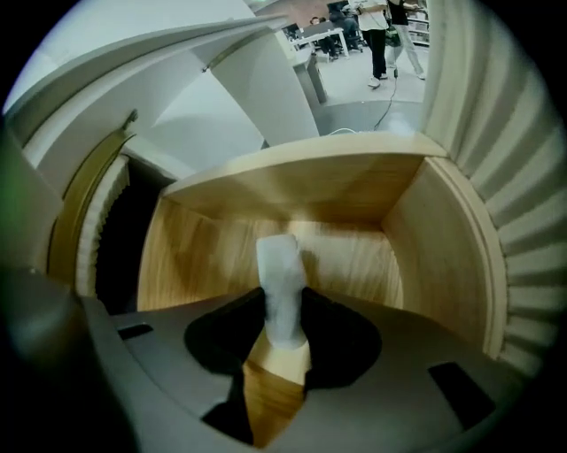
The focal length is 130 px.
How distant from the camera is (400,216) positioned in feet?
0.26

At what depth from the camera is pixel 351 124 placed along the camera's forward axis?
76.6 cm

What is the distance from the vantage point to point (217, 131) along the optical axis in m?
0.69

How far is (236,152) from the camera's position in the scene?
0.84m

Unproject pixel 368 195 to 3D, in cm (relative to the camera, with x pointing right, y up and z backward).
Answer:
(5.8, 1.9, -8.0)

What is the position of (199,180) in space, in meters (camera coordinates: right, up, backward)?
(-0.072, 0.038, -0.103)

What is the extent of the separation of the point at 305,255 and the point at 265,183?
9.4 centimetres

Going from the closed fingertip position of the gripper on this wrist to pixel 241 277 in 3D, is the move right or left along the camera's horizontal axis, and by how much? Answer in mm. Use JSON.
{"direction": "left", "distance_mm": 49}

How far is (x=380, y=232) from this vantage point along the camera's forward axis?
118 mm

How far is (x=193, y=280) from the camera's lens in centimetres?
19.7

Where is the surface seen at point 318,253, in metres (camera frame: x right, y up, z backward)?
(0.039, -0.032, -0.142)

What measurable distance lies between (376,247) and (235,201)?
15.1 cm

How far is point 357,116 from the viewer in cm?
76.5

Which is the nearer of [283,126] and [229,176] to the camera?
[229,176]

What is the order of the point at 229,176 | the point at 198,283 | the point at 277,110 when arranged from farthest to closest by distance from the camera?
the point at 277,110
the point at 198,283
the point at 229,176

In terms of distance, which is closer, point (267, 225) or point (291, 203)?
point (291, 203)

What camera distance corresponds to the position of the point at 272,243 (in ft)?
0.35

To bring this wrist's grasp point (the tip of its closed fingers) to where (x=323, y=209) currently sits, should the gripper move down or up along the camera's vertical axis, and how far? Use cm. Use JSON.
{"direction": "up", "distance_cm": 6.7}

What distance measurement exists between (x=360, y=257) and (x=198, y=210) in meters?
0.23

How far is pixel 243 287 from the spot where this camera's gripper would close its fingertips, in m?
0.08

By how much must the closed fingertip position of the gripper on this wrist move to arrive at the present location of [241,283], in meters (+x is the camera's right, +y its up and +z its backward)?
(-0.049, -0.027, -0.062)

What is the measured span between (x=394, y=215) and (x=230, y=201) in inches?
5.88

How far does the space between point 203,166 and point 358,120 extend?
1.09 m

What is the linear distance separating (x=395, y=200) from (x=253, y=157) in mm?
99

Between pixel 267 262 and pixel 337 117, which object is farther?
pixel 337 117

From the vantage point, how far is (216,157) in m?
0.72

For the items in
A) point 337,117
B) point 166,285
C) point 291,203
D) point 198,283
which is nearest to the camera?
point 291,203
